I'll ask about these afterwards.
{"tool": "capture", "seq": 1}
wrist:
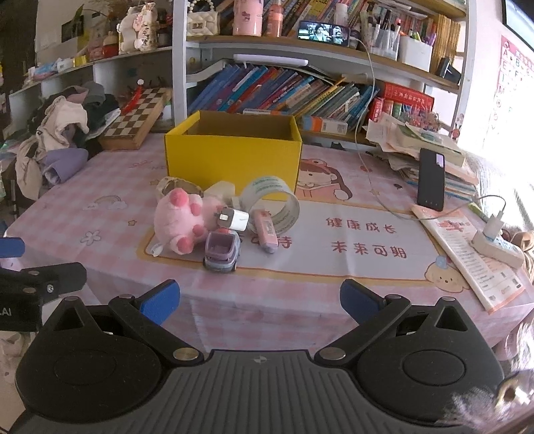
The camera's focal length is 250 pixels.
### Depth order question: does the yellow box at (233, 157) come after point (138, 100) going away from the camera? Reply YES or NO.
NO

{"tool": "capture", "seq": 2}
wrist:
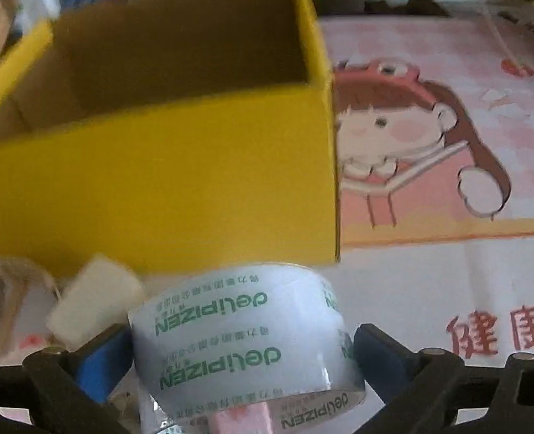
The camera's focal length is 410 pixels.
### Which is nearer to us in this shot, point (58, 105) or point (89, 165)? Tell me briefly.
Point (89, 165) is closer.

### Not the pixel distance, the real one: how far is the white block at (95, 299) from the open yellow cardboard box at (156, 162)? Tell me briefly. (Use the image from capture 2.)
I get 80 mm.

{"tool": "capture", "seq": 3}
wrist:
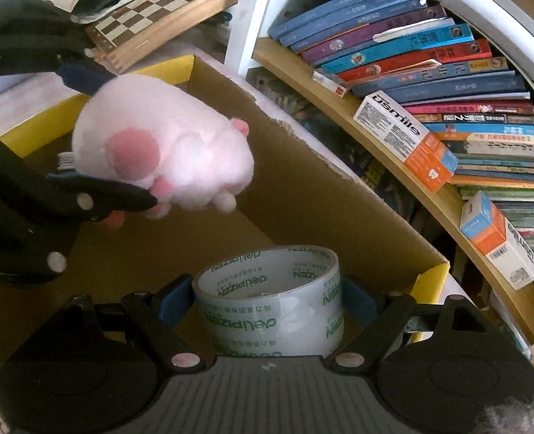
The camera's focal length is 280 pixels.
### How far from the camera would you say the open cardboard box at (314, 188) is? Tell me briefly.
177 mm, roughly.

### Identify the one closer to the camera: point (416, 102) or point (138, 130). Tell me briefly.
Point (138, 130) is nearer the lens.

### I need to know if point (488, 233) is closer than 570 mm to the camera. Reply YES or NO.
YES

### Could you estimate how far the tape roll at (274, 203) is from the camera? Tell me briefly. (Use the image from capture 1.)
The depth is 449 mm.

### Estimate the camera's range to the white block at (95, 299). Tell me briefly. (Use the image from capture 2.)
196 mm, roughly.

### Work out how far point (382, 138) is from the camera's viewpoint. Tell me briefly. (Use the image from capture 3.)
About 319 mm from the camera.

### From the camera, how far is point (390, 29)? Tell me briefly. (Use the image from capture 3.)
I'd estimate 273 mm.

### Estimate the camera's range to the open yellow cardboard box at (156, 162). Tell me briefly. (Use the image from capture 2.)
Roughly 174 mm from the viewpoint.

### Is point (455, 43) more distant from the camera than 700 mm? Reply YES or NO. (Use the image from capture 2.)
NO

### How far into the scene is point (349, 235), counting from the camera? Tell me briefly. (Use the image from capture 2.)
Roughly 247 mm from the viewpoint.

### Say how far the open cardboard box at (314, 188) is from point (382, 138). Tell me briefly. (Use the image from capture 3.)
That's roughly 199 mm.

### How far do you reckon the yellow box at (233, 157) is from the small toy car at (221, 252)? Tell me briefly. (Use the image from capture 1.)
Roughly 183 mm in a straight line.

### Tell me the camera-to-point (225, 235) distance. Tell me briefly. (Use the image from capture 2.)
I'd say 213 mm.

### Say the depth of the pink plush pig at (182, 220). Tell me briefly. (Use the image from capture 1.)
It's roughly 302 mm from the lens.

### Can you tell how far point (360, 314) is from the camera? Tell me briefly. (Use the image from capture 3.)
Approximately 108 mm.

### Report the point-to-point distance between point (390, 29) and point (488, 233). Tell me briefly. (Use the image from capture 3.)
~282 mm

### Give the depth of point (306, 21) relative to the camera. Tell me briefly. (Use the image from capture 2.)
Somewhere near 200 mm.

